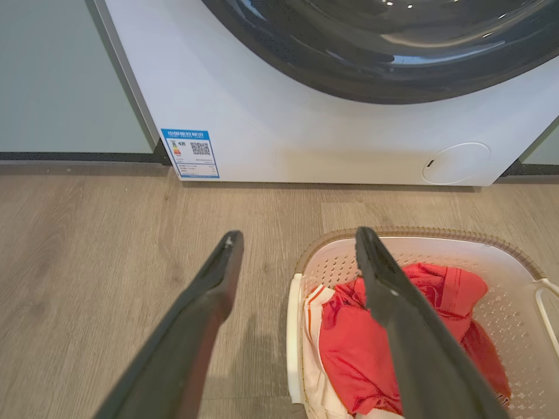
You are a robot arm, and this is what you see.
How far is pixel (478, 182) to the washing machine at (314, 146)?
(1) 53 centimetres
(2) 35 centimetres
2
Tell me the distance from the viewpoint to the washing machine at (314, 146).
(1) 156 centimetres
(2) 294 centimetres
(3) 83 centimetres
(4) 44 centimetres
4
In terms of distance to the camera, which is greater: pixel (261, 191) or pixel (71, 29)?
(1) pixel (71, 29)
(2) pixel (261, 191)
2
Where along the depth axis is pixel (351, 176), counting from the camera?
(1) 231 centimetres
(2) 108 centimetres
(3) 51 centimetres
3
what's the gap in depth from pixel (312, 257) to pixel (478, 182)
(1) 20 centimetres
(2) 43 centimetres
1
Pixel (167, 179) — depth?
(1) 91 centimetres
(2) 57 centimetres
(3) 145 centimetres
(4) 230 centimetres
2
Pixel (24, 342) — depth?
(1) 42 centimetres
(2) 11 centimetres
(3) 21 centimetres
1
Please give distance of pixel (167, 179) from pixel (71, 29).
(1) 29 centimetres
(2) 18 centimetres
1
